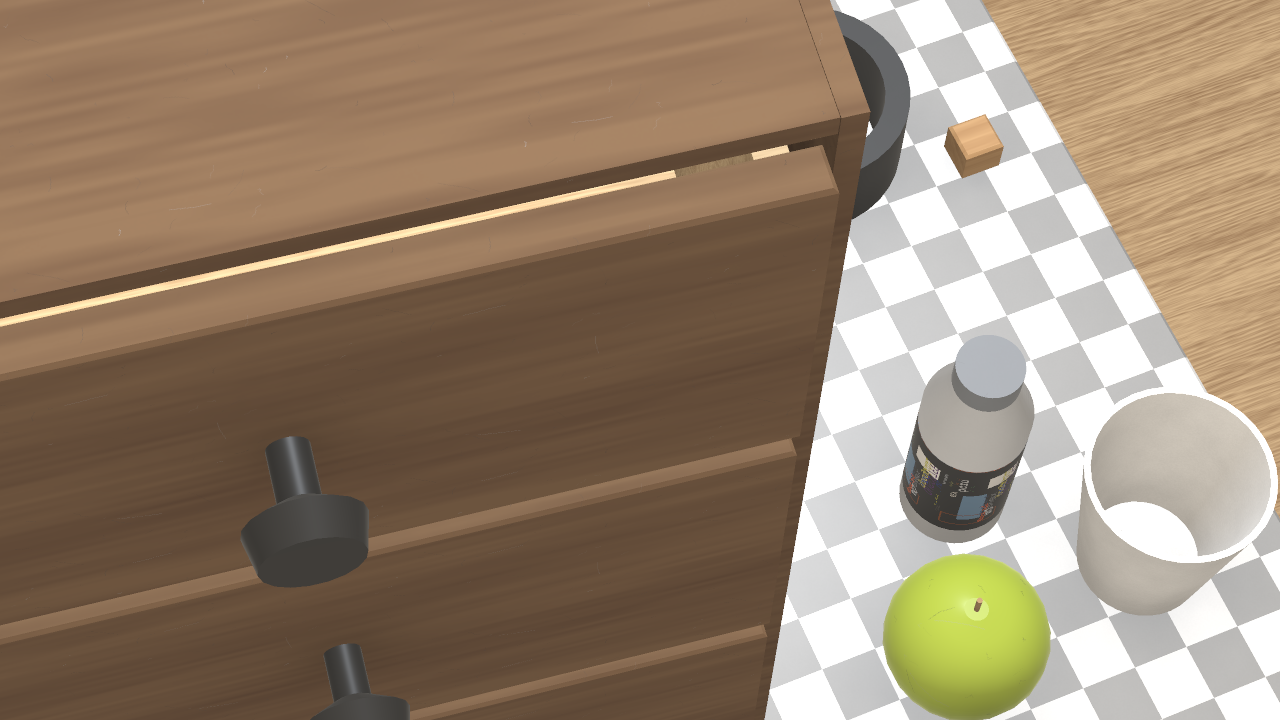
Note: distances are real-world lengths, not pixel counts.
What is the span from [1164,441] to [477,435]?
61.9 centimetres

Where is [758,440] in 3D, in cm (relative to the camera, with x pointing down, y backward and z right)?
(2.0, -60.2, 2.9)

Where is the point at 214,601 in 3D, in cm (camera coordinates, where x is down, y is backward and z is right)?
(5.9, -60.1, -10.3)

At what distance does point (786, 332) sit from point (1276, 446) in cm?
165.5

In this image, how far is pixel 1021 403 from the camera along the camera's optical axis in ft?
3.482

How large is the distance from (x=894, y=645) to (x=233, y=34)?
63.0 cm

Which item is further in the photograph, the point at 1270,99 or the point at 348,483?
the point at 1270,99

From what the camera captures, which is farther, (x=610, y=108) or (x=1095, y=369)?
(x=1095, y=369)

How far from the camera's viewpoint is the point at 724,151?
0.501 meters

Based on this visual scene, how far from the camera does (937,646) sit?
1.060m

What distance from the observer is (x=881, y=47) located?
1.218 metres

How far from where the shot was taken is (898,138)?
3.925 ft

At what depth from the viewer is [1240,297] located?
7.189ft

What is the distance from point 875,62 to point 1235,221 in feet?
3.599

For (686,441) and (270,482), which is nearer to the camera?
(270,482)

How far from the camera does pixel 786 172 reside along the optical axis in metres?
0.505

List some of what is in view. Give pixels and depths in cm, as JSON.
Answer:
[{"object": "cup", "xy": [1169, 497], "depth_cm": 114.6}, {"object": "bottle", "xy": [968, 441], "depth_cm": 106.2}]

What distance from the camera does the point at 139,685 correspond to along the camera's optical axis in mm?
635
